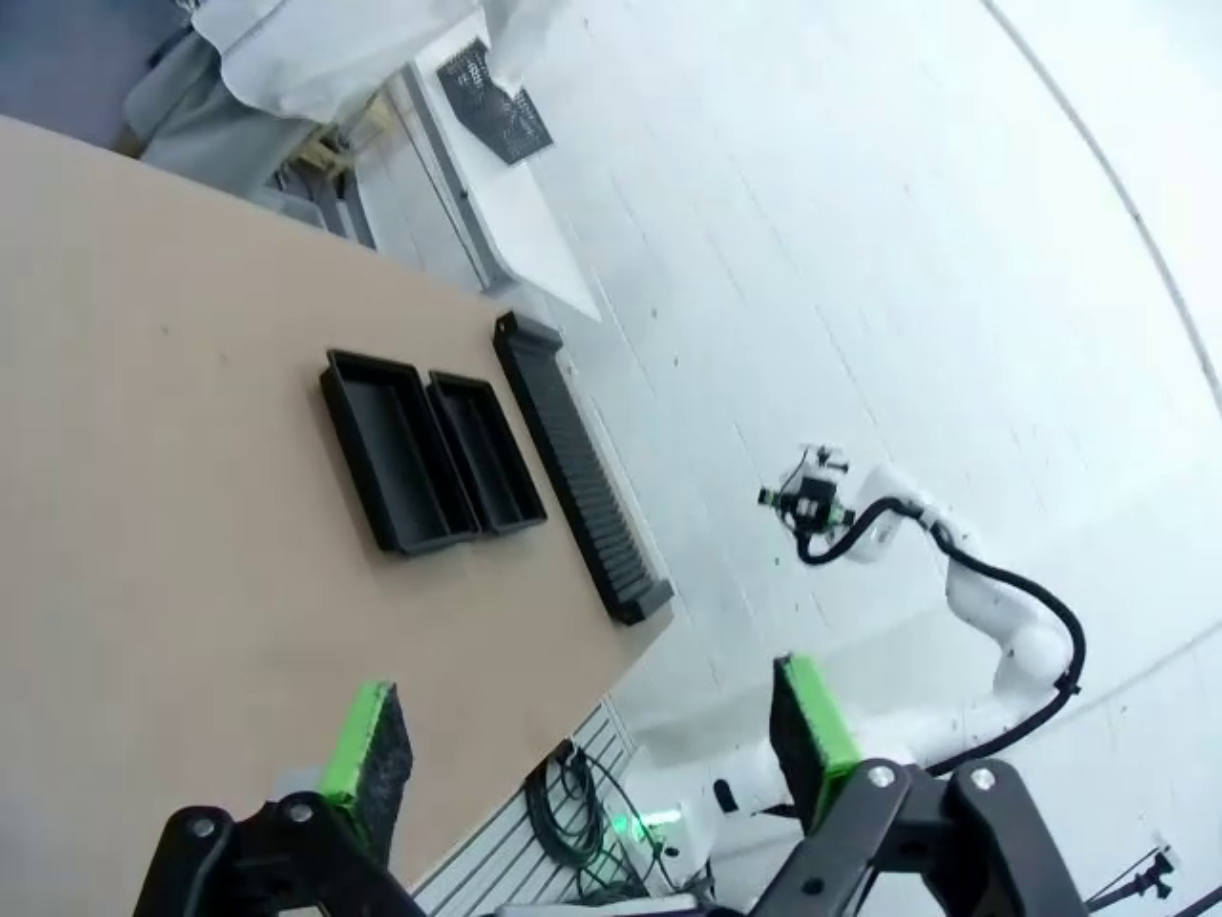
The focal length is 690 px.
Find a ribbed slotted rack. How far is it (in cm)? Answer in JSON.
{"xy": [583, 488], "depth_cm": 99.5}
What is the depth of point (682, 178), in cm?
216.6
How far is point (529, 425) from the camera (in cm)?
96.5
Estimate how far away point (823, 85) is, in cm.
201.7
